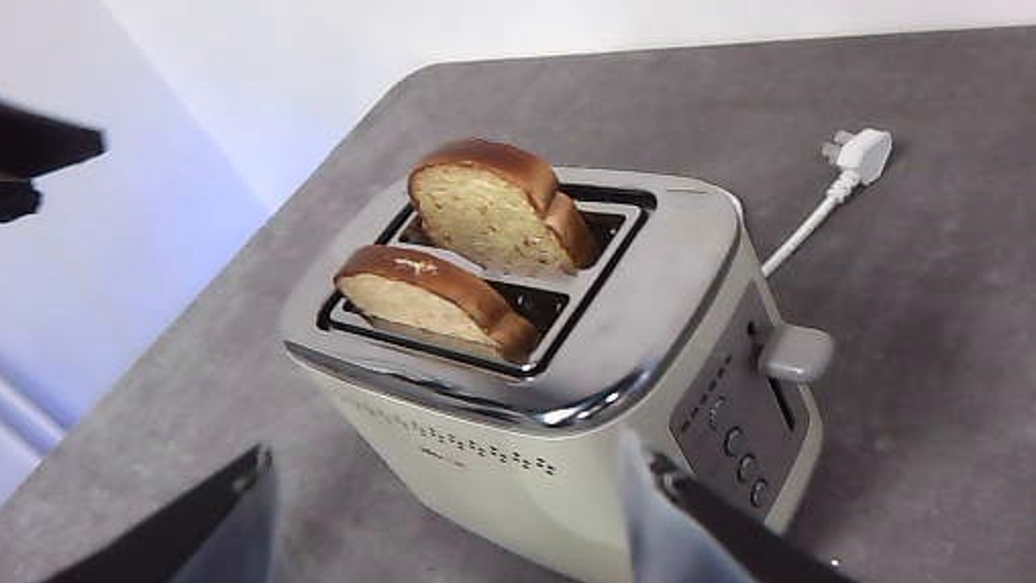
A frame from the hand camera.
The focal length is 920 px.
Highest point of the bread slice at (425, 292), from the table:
0.225m.
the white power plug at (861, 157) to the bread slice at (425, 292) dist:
0.368m.
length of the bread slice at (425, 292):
0.098m.
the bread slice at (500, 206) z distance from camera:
0.463m.
